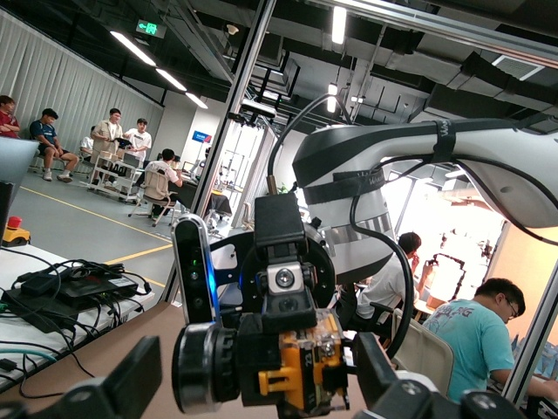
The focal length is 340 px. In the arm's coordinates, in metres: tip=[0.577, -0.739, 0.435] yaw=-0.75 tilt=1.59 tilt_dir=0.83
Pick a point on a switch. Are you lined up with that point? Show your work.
Switch: at (301, 371)
Spot straight below the gripper: (260, 341)
Gap right in the image ≈ 0.019 m
Gap up in the image ≈ -0.020 m
Image right, in the arm's axes = (cos(yaw), sin(yaw)) = (cos(-0.75), sin(-0.75)) = (0.732, -0.682)
Image up, in the arm's axes = (-sin(yaw), cos(yaw)) = (0.682, 0.732)
Move = gap right * image right + gap up * image up = 0.019 * (0.732, -0.682) + (-0.020) * (0.682, 0.732) = (0.000, -0.028) m
New position = tip + move = (0.577, -0.739) + (0.000, -0.028) = (0.577, -0.767) m
Distance to move = sqrt(0.000^2 + (-0.028)^2) = 0.028 m
Lined up (within 0.02 m)? 0.028 >= 0.02, so no
